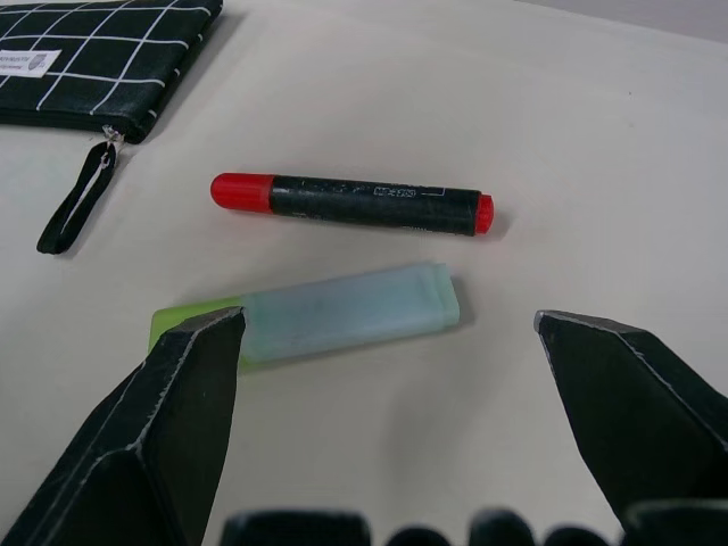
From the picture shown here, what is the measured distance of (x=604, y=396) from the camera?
0.077 m

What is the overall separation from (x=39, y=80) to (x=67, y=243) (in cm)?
12.2

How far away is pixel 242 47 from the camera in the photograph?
11.04 inches

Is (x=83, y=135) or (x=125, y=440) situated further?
(x=83, y=135)

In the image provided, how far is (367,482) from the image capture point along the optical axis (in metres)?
0.143

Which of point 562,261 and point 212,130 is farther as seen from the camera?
point 212,130

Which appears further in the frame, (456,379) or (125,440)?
(456,379)

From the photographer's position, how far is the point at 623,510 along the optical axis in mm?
72

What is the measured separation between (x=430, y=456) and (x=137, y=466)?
108 mm

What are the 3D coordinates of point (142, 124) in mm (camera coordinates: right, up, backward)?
(-119, 82, -246)

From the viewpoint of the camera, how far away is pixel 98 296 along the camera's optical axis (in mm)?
198

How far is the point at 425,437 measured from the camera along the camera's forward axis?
0.487 feet

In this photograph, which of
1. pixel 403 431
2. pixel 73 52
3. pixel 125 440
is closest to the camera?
pixel 125 440

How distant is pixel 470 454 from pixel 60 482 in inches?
4.66

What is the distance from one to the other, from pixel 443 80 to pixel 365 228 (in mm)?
102

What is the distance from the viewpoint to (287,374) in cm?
16.7

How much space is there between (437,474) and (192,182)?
176 mm

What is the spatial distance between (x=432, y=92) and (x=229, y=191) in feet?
0.390

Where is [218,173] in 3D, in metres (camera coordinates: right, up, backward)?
(-0.071, 0.051, -0.228)

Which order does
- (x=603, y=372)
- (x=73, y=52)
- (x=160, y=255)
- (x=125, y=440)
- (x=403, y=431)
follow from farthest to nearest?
(x=73, y=52)
(x=160, y=255)
(x=403, y=431)
(x=603, y=372)
(x=125, y=440)

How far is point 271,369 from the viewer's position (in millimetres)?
169

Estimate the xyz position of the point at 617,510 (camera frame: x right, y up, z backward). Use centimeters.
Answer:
(4.3, -3.9, -7.4)

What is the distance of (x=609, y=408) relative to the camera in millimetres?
76
